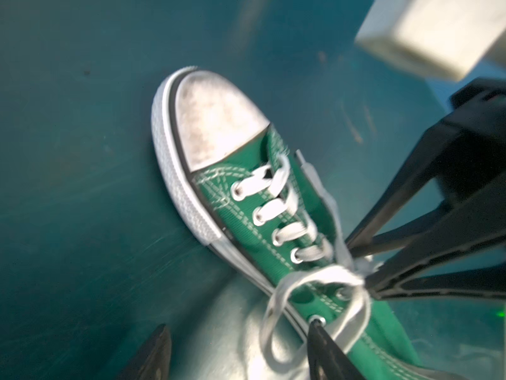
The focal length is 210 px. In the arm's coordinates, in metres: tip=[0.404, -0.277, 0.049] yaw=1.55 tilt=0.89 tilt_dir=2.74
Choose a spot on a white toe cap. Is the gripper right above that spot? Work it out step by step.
White toe cap: at (214, 111)
Where the gripper would land: (208, 317)
Gap right in the picture ~ -0.015 m (measured parallel to the ground, though from here the point appears right of the landing spot)
Gap up in the picture ~ 0.102 m
Picture right, in the arm's axes = (cos(yaw), sin(yaw)) = (cos(1.55), sin(1.55)) = (0.021, 1.000)
Picture up, in the arm's axes = (-sin(yaw), cos(yaw)) = (-1.000, 0.021)
Move = gap right * picture right + gap up * picture up = -0.015 * (0.021, 1.000) + 0.102 * (-1.000, 0.021) = (-0.102, -0.013) m
New position = tip + move = (0.404, -0.277) + (-0.102, -0.013) = (0.302, -0.290) m
Distance to move = sqrt((-0.102)**2 + (-0.013)**2) = 0.103 m
Lined up (within 0.02 m)? 0.103 >= 0.02, so no
